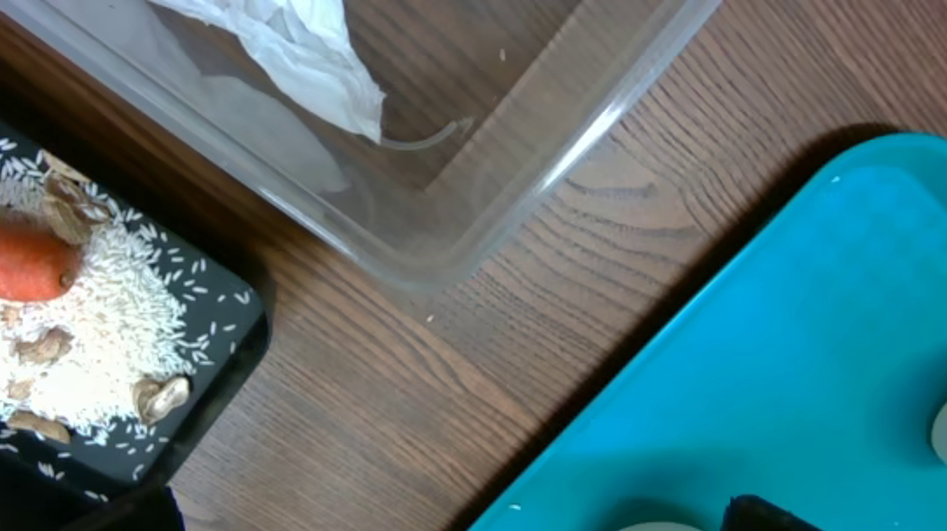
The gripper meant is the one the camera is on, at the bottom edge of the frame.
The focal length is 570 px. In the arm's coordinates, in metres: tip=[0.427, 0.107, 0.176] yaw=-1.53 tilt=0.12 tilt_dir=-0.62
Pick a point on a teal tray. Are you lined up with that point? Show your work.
Teal tray: at (778, 395)
Where the gripper would land: (423, 251)
Offset right in the picture ≈ 0.187 m
Offset up in the picture ≈ -0.078 m
Picture right, in the arm's axes = (cos(yaw), sin(yaw)) = (cos(-1.53), sin(-1.53)) = (0.041, -0.999)
Picture up, in the arm's axes = (-sin(yaw), cos(yaw)) = (0.999, 0.041)
Move = offset right × picture right + offset up × picture up = 0.187 × (0.041, -0.999) + (-0.078) × (0.999, 0.041) = (-0.070, -0.190) m
New position = tip + move = (0.427, 0.107) + (-0.070, -0.190) = (0.357, -0.083) m
Length of the move = √((-0.070)² + (-0.190)²) = 0.202 m
Lined up (within 0.02 m)? 0.202 ≥ 0.02, so no
